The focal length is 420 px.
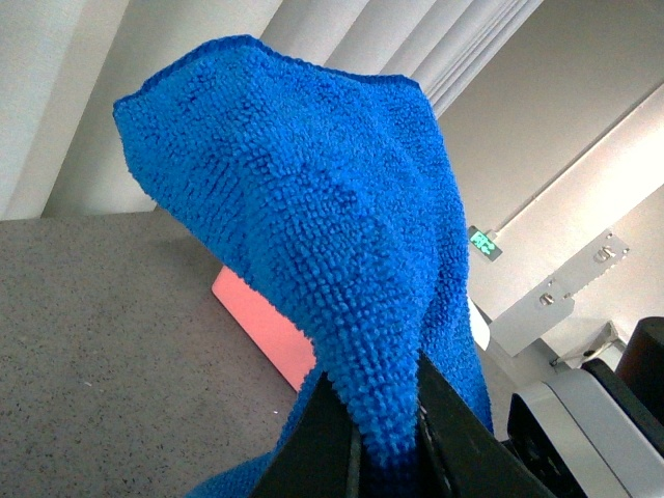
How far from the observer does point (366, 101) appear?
139 mm

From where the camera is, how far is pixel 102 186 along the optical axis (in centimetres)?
52.4

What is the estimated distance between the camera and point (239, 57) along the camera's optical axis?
0.351 ft

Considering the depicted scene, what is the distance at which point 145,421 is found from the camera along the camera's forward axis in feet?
1.228

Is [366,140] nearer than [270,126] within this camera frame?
No

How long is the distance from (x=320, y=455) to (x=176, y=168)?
0.070 meters

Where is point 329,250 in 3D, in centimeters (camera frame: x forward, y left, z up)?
(7.7, 0.0, 0.1)

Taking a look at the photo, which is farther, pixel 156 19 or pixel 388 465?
pixel 156 19

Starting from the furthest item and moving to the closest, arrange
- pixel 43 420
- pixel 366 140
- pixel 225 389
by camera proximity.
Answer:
pixel 225 389, pixel 43 420, pixel 366 140

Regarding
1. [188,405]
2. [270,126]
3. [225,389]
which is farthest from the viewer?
[225,389]

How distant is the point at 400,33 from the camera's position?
661mm

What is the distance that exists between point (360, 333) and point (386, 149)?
0.073 m

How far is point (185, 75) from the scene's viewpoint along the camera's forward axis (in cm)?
10.4

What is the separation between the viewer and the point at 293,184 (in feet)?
0.277

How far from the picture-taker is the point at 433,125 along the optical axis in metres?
0.156

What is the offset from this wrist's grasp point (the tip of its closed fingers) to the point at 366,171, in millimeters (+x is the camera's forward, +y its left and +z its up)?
(5, 0, 43)

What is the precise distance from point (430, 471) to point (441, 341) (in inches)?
2.35

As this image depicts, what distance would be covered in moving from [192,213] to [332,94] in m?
0.062

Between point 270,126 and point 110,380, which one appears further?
point 110,380

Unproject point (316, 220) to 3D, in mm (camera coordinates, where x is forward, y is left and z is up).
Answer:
(80, 3, 7)

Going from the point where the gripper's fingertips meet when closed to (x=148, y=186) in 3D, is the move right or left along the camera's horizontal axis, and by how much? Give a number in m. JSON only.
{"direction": "left", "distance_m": 0.053}

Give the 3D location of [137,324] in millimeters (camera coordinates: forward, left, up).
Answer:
(451, 212, -76)

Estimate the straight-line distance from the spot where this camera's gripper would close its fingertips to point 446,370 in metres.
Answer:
0.037

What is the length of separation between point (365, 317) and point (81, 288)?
45.9cm

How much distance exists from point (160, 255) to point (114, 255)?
63 millimetres

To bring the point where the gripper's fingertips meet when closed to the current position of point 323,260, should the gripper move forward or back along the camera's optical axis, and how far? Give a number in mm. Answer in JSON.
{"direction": "back", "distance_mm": 26}

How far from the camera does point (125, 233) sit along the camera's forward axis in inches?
21.57
